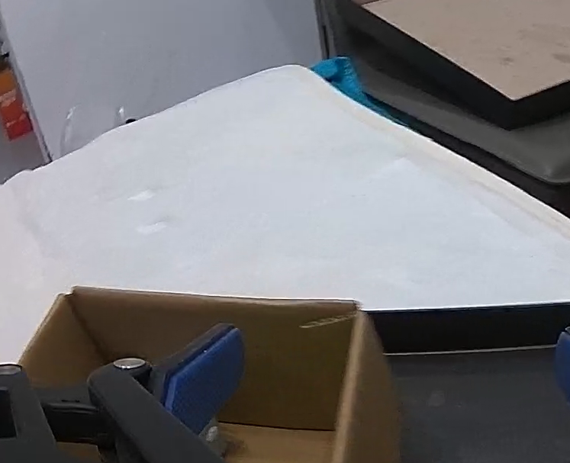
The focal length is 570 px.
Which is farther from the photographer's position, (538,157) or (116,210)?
(116,210)

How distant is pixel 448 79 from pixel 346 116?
0.119 metres

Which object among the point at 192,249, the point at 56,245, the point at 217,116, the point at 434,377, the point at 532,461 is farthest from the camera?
the point at 217,116

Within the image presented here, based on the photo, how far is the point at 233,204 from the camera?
1.606 ft

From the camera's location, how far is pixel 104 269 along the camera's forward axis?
0.458 m

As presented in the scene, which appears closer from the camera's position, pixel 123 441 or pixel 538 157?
pixel 123 441

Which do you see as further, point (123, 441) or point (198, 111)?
point (198, 111)

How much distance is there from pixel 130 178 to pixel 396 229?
299mm

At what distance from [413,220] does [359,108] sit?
19.1cm

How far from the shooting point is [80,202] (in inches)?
22.04

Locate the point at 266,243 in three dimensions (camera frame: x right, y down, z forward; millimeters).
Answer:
(-14, 9, 437)

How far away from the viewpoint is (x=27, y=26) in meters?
1.341

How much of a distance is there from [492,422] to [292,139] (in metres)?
0.362

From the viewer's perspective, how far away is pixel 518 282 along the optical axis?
1.102ft

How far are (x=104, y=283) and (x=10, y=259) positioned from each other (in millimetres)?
136

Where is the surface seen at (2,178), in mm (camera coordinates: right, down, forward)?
(-987, -161, 1790)

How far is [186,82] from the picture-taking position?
1.599 metres

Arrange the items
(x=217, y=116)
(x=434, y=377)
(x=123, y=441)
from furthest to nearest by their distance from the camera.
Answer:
(x=217, y=116) > (x=434, y=377) > (x=123, y=441)

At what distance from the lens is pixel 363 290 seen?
370mm

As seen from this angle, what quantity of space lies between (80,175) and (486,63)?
0.477m

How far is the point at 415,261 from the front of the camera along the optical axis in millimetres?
379

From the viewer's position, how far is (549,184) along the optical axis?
1.484 ft

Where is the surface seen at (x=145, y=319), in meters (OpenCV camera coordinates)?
(-0.066, 0.041, 0.260)
